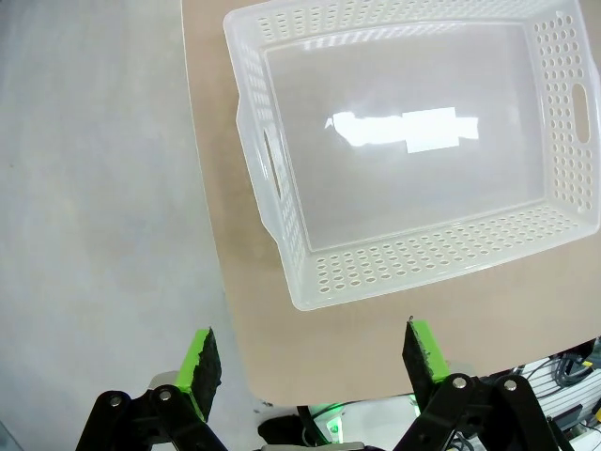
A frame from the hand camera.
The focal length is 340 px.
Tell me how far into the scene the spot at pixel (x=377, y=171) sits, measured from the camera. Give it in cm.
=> 29cm
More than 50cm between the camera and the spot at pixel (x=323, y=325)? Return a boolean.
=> False
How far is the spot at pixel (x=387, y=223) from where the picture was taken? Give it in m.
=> 0.30m
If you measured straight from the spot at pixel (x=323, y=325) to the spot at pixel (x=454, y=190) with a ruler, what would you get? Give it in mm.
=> 184mm
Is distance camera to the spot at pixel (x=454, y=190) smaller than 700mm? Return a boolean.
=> True
